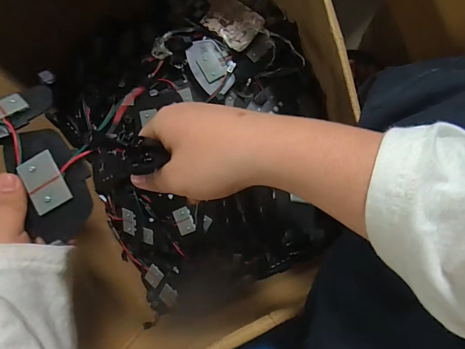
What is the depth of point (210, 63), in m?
0.535
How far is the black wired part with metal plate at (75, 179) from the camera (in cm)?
27.3
